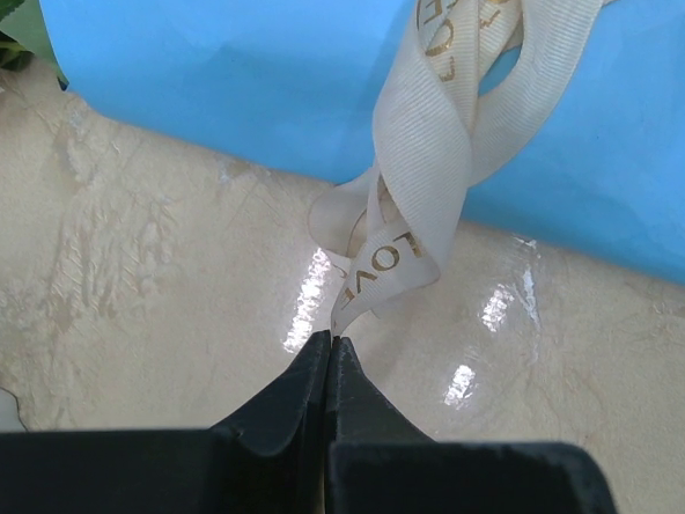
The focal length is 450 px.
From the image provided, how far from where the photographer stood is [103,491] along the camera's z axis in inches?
1.21

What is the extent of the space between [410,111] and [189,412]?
20.3 centimetres

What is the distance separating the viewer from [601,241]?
155 mm

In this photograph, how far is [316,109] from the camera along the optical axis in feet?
0.51

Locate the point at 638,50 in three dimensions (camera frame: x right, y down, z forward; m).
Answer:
(0.081, -0.057, 0.122)

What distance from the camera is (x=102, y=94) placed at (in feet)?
0.56

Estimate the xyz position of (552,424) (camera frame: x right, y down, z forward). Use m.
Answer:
(0.100, 0.080, 0.209)

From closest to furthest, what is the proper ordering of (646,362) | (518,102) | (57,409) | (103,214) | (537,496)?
(537,496) < (518,102) < (646,362) < (103,214) < (57,409)

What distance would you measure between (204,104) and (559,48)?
0.383 ft

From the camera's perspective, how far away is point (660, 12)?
11.8 centimetres

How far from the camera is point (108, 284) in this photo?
0.767 feet

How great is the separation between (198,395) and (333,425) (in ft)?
0.60

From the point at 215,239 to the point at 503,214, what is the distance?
13.3 centimetres

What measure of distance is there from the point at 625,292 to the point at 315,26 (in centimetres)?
16.6

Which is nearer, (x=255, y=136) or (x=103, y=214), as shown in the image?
(x=255, y=136)

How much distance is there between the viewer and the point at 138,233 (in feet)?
0.74

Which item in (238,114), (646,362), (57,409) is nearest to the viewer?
(238,114)

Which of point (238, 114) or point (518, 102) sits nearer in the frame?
point (518, 102)

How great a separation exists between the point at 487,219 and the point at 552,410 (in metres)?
0.11

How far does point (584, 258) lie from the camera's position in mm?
192

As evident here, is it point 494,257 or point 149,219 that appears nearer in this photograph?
point 494,257

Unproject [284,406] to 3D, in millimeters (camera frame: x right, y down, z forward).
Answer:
(-11, 29, 86)

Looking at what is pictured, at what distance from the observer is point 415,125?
0.11m
